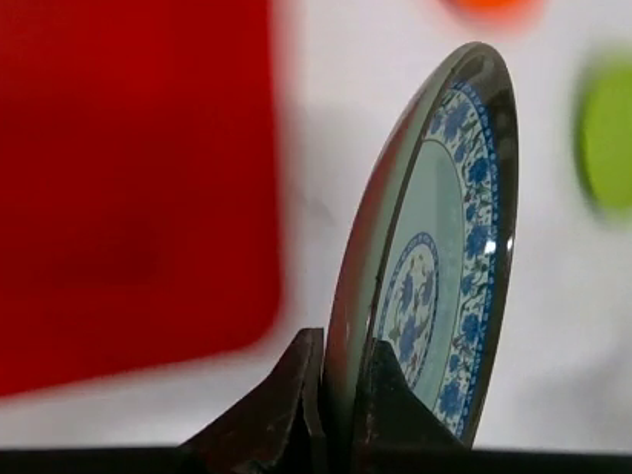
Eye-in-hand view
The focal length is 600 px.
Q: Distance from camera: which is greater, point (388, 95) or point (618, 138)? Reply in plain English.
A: Point (618, 138) is the more distant one.
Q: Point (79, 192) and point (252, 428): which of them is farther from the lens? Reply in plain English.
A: Point (79, 192), by depth.
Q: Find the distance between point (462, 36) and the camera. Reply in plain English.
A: I'd say 16.1 inches.
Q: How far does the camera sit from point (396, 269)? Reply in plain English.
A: It's 6.2 inches away.
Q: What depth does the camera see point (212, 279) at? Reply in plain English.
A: 9.9 inches from the camera.
